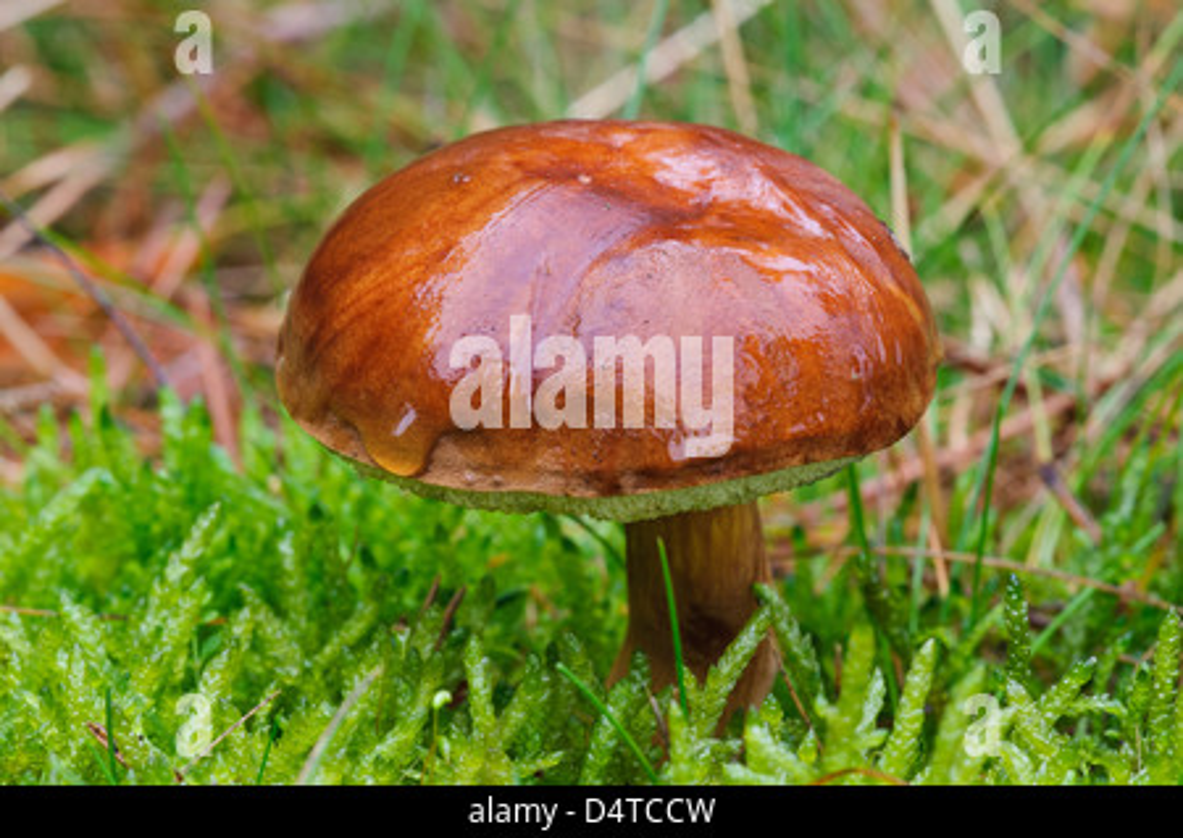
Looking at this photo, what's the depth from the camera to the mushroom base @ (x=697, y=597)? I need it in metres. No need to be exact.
That's 0.20 m.

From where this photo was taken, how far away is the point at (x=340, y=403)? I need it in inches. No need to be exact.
That's 7 in.

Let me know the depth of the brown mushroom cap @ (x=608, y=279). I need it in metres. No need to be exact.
Close to 0.16 m.

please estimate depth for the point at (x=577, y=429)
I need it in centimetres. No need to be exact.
Depth: 16 cm.

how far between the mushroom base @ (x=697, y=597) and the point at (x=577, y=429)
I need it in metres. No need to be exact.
~0.05 m

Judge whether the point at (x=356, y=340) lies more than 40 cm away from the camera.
no

